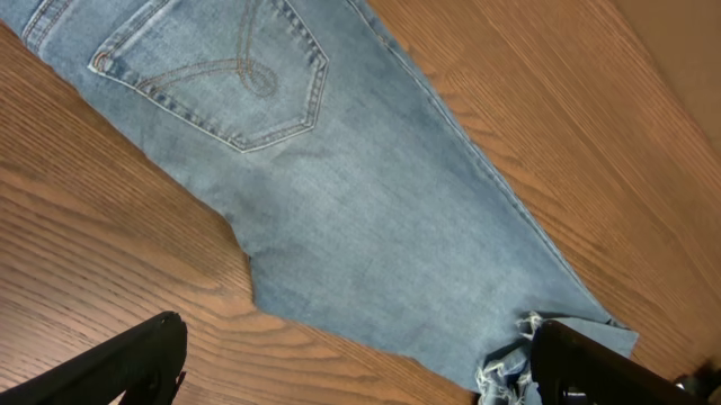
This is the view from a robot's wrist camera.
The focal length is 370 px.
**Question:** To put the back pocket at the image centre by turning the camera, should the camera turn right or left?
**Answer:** left

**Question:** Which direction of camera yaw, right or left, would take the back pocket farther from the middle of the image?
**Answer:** right

